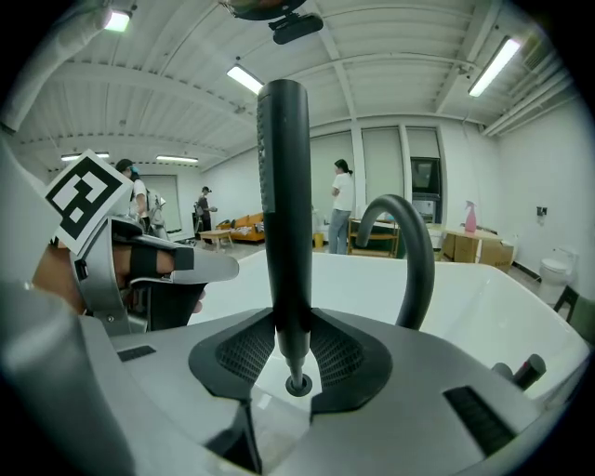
Is the spot at pixel column 255, row 137 at a shallower depth than the spot at pixel column 226, row 126?

No.

Checking: how far is the spot at pixel column 381, row 133 from my camera right now? Roughly is fine.

That's 2.2 m.

Tell me the distance from the viewpoint to the spot at pixel column 317, row 225. Roughly is fine.

About 3.0 m from the camera.

What's farther from the viewpoint: the spot at pixel column 403, row 184 or the spot at pixel column 180, row 187?

My answer is the spot at pixel column 180, row 187.

Quick one: depth of the spot at pixel column 174, row 232? Roughly is fine.

4.0 m.

Distance of the spot at pixel column 174, row 232 relative to the spot at pixel column 403, row 184? Roughly is fine.

Close to 6.7 m.

What is the distance between the spot at pixel column 381, row 133 and the spot at pixel column 317, row 225, measured point to point? Roughly is fine.

Around 2.4 m.

